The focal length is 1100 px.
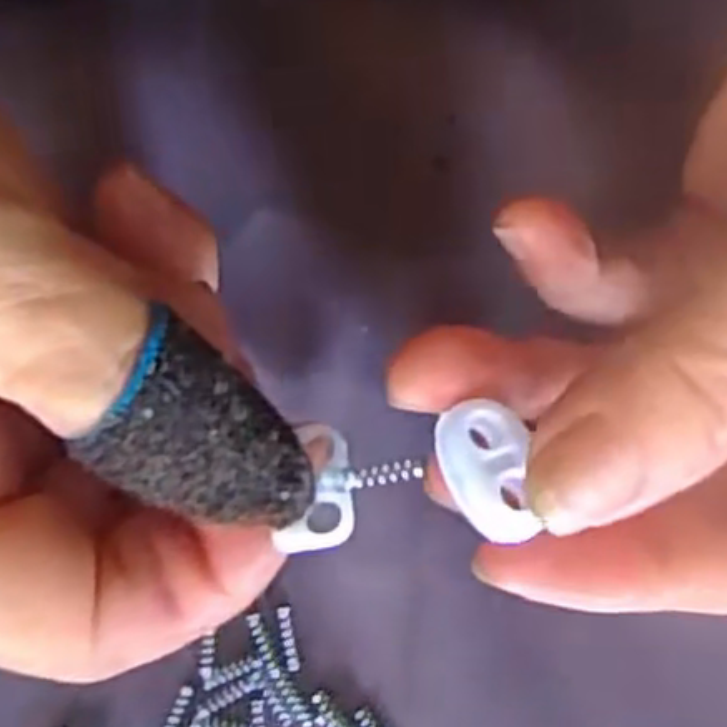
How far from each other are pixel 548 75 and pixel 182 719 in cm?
14.3

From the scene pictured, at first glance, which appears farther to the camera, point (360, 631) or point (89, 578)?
point (360, 631)

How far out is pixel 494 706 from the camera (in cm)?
19.3

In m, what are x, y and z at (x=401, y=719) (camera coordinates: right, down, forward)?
(0.007, 0.064, 0.196)

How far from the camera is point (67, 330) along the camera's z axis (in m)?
0.135

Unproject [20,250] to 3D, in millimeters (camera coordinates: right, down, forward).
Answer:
(-42, -14, 134)

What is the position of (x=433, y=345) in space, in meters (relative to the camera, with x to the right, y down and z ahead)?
(0.011, -0.003, 0.171)

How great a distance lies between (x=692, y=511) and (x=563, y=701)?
2.02 inches

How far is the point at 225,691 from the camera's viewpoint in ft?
0.649

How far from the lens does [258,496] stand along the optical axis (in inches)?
5.86

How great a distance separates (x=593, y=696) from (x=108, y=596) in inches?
3.74

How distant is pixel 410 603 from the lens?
19.7 centimetres

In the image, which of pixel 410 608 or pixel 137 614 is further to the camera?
pixel 410 608

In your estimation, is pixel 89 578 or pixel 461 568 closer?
pixel 89 578

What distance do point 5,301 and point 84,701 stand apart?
0.096 m

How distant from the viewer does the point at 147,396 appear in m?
0.136

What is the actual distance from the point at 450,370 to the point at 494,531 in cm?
2.6

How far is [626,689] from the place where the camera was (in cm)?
20.0

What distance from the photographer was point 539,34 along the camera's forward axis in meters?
0.223

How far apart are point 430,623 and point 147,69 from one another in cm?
12.2

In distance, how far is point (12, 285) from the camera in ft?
0.438
